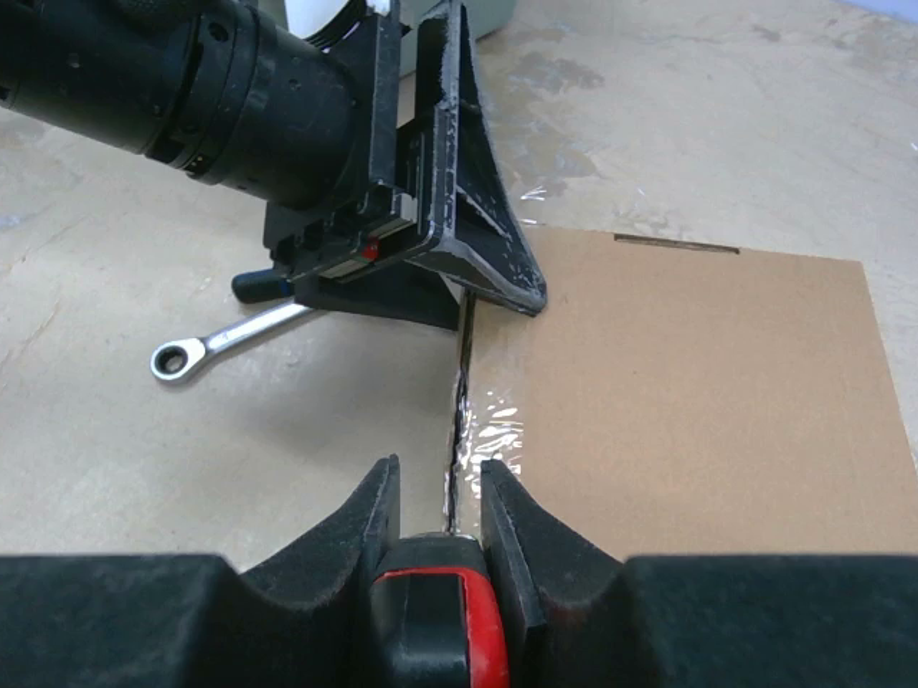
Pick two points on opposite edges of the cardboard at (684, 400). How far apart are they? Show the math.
Actual size ≈ 18.1 cm
Edges: (467, 383), (900, 418)
Size in pixels = √((900 - 467)² + (418 - 383)²) = 434 px
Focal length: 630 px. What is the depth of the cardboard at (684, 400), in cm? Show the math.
Depth = focal length · actual size / size in pixels = 630 · 18.1 / 434 = 26.3 cm
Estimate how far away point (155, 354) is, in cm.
30.7
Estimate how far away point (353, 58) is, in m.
0.216
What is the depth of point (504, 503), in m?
0.111
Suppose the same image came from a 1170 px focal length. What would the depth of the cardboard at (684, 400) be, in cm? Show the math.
Depth = focal length · actual size / size in pixels = 1170 · 18.1 / 434 = 48.8 cm
